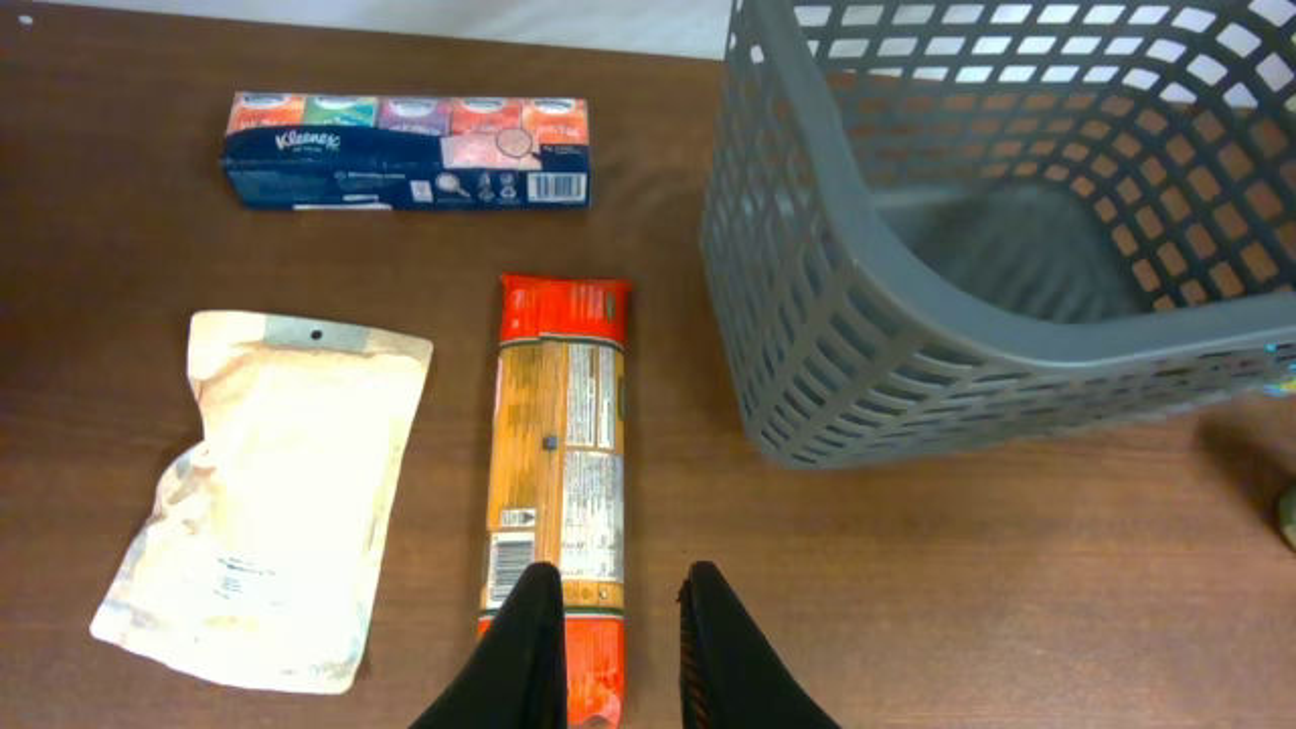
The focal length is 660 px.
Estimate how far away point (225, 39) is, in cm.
58.7
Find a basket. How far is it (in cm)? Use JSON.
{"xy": [973, 345], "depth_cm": 19.2}
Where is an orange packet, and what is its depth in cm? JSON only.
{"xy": [563, 476], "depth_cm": 41.7}
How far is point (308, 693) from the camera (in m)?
0.372
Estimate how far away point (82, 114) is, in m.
0.532
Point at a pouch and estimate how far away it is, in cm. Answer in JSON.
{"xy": [266, 497], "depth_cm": 39.9}
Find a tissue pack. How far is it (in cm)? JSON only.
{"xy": [408, 171], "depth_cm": 48.8}
